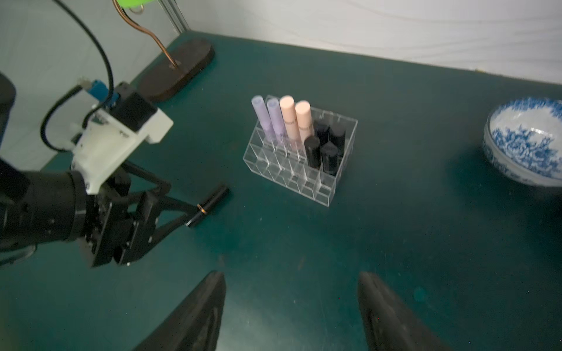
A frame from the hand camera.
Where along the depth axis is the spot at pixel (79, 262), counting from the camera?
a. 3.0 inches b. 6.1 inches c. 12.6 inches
c. 12.6 inches
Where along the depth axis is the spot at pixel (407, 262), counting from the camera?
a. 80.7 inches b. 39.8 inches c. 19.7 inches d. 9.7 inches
d. 9.7 inches
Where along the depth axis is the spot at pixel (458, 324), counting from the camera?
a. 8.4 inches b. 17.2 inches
a. 8.4 inches
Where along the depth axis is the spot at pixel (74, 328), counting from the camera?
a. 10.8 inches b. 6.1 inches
a. 10.8 inches
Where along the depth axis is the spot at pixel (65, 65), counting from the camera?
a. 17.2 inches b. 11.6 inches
a. 17.2 inches
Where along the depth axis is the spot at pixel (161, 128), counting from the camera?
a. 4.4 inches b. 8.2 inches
b. 8.2 inches
